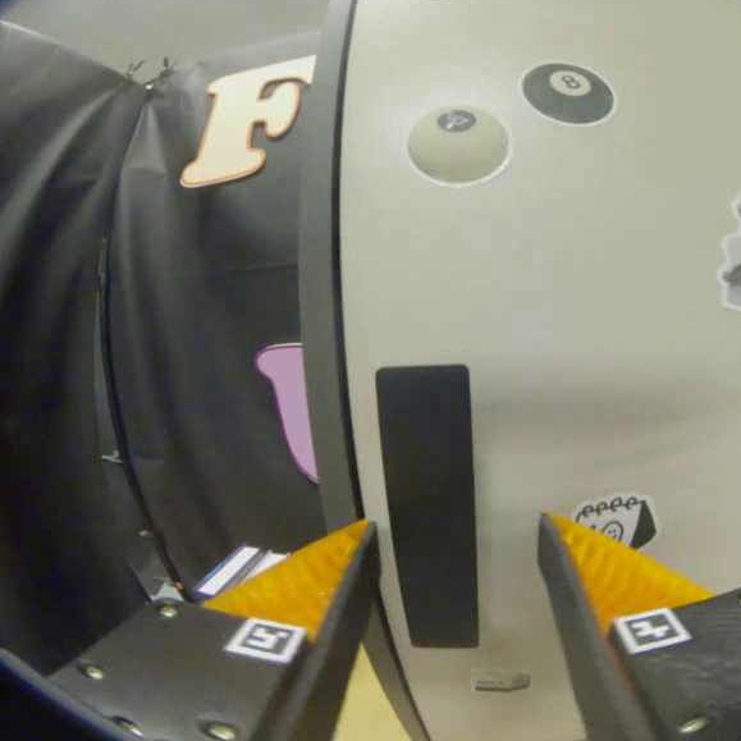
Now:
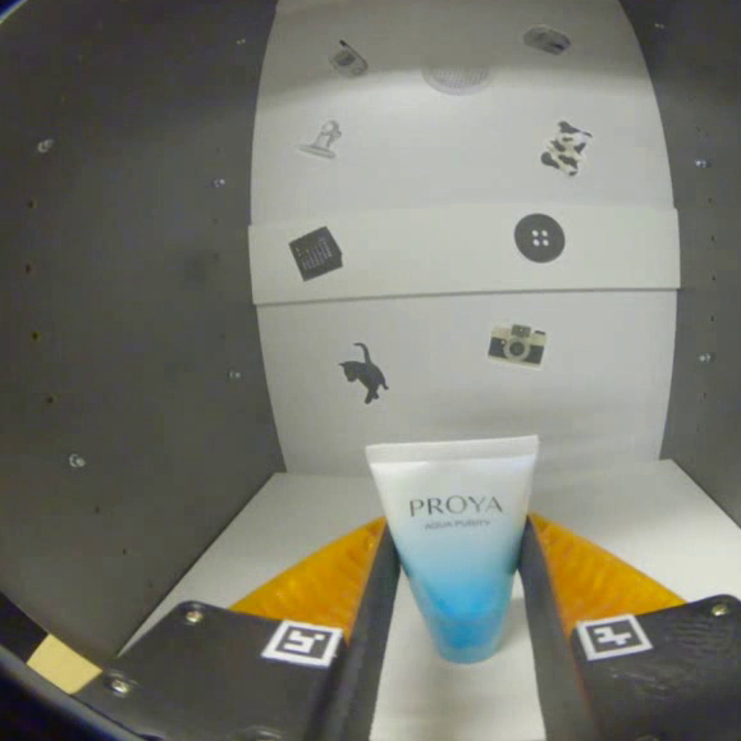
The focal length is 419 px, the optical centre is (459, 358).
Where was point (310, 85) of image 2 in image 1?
hidden
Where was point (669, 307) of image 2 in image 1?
hidden
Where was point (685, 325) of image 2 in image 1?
hidden
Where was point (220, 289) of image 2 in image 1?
hidden
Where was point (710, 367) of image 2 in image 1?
hidden
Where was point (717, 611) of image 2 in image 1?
on the gripper
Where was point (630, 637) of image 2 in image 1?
on the gripper
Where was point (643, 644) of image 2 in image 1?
on the gripper
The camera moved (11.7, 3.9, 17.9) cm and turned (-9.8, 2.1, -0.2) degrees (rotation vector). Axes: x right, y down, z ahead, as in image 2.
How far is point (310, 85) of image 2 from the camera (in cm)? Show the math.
Match in image 1: hidden, so can't triangulate
Estimated depth ≈ 28.2 cm
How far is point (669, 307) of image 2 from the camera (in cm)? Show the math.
Match in image 1: hidden, so can't triangulate
Estimated depth ≈ 33.0 cm
